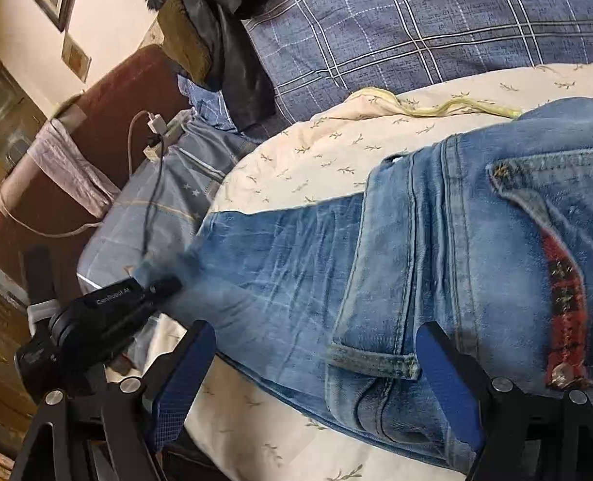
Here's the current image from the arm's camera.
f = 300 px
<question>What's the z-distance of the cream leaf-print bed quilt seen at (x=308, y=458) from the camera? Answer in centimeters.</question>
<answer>17.5 cm</answer>
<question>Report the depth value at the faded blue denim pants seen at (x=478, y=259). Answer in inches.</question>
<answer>5.2 in</answer>
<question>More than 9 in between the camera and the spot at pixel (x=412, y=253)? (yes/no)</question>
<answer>No</answer>
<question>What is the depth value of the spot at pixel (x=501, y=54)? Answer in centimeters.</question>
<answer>26.4 cm</answer>
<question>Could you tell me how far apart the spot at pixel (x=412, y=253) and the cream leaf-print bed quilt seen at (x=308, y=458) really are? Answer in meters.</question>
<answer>0.164 m</answer>
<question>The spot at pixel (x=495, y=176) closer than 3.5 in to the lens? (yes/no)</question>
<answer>No</answer>
